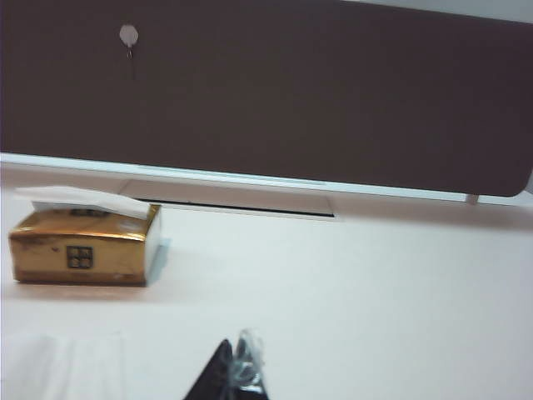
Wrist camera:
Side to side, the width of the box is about 3.1 inches.
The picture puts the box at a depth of 15.7 inches.
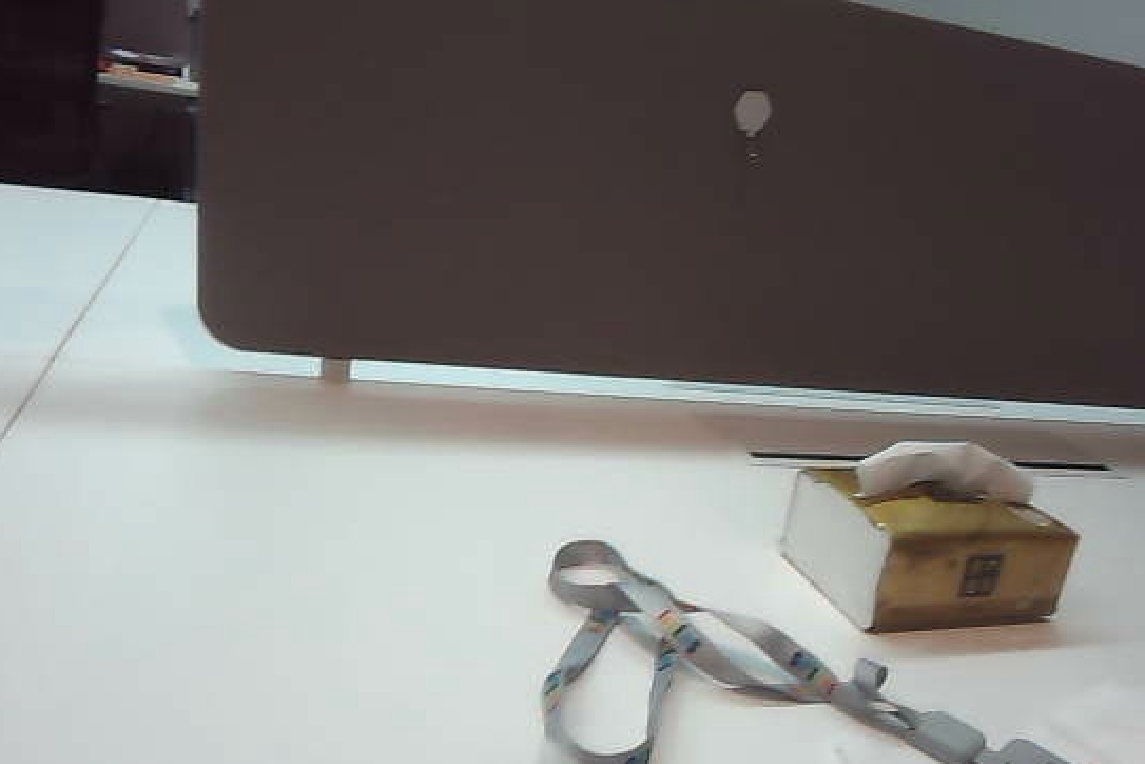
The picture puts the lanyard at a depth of 18.5 inches.
